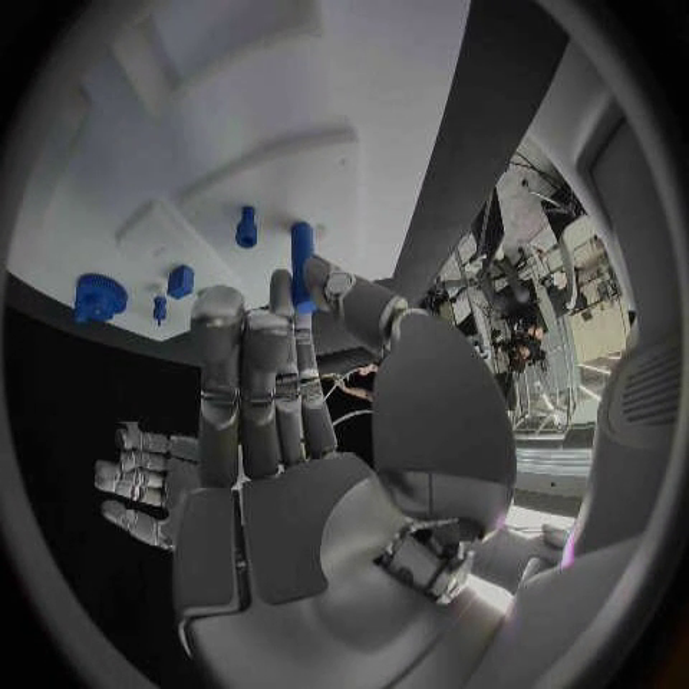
Depth to pixel x=419, y=260, please. [centimetres] No need to be exact. Number only.

23

Depth check: is pixel x=342, y=220 in front of pixel x=276, y=152 from the camera's point of view?

Nope

Which one is less deep in the scene, pixel x=408, y=263 or pixel x=188, y=200?

pixel x=188, y=200

For this image, determine the depth of pixel x=402, y=147. [centimetres] No need to be exact. Number only.

9

From this vantage point, how far off is pixel x=256, y=234, in centimetres? No need to be exact. Number only.

11

How far is pixel x=342, y=220 from pixel x=408, y=263, in centimetres? No need to be exact. Number only.

12

